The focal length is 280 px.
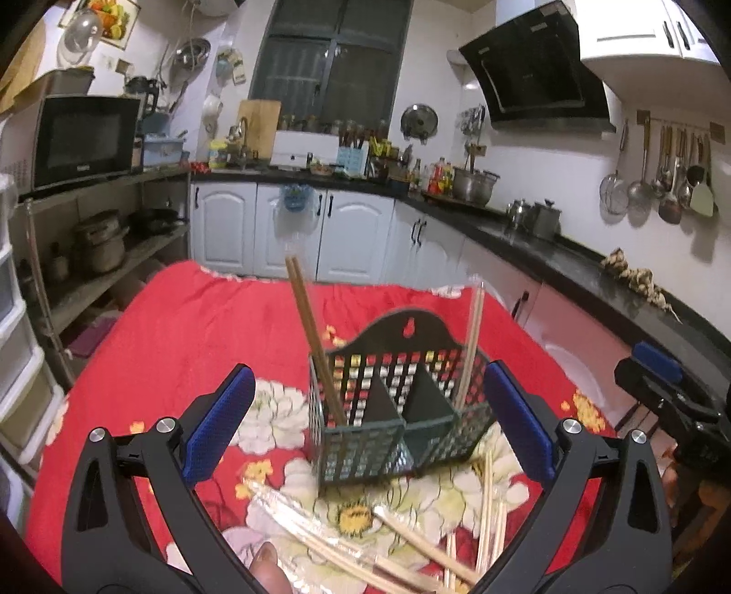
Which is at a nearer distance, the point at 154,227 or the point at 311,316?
the point at 311,316

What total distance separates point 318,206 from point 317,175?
0.308 meters

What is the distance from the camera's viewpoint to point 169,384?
10.86 inches

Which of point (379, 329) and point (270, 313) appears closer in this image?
point (379, 329)

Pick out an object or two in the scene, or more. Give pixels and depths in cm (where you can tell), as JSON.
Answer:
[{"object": "red floral cloth", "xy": [182, 329], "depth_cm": 37.3}, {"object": "utensil caddy", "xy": [397, 411]}]

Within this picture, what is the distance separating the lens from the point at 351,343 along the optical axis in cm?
23.6

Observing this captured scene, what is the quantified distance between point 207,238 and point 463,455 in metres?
1.730

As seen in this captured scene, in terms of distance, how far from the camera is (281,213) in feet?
5.077

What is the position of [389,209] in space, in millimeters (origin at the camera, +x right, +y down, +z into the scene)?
(144, -489, 1653)

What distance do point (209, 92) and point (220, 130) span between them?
0.352 m

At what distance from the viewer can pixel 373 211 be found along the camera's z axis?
1.643 m

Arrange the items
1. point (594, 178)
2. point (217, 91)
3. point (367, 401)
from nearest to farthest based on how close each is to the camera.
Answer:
point (367, 401)
point (594, 178)
point (217, 91)

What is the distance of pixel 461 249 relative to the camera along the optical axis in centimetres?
93.9

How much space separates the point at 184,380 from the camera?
290mm

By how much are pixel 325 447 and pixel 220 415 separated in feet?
0.417

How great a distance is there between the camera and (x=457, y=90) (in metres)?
1.821

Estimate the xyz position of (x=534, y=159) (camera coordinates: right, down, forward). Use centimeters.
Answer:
(89.5, -69.5, 117.8)

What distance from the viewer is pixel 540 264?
0.545 metres
